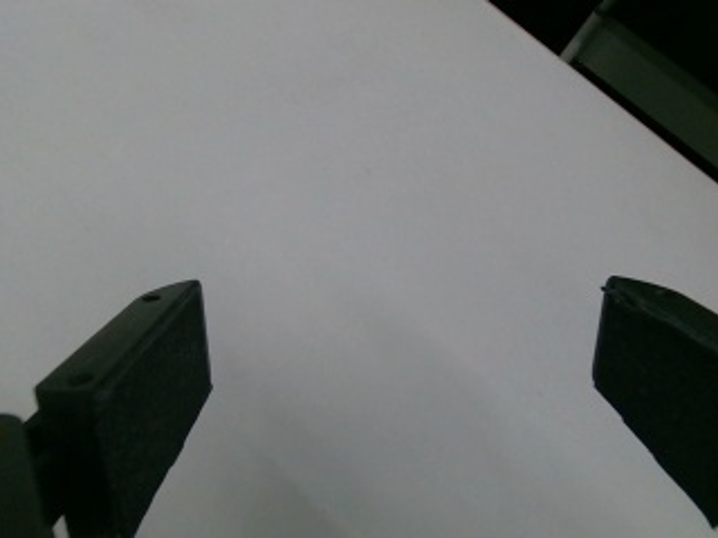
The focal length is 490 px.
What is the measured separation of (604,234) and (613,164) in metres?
0.080

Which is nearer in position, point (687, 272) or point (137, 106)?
point (137, 106)

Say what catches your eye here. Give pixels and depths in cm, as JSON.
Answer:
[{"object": "white table", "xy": [335, 169], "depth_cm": 22.8}, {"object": "metal rail", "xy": [694, 90], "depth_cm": 150.9}]

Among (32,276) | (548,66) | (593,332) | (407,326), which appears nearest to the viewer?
(32,276)

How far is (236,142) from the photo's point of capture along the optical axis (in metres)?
0.213

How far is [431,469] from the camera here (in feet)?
0.540

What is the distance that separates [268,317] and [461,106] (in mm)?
199

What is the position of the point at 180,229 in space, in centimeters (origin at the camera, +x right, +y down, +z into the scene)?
(-6.5, -1.4, 17.8)

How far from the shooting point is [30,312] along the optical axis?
0.144 metres

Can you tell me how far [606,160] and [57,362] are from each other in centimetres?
33.9

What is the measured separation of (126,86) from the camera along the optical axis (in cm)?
20.7

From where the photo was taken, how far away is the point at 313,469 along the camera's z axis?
0.493 ft

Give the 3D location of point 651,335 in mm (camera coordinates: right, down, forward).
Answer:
(49, 11, 81)

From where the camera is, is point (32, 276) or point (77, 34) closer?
point (32, 276)

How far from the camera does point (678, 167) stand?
1.214 feet

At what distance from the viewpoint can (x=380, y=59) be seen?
0.967 ft

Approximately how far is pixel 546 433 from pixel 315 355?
0.318 ft

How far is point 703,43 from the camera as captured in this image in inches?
58.02
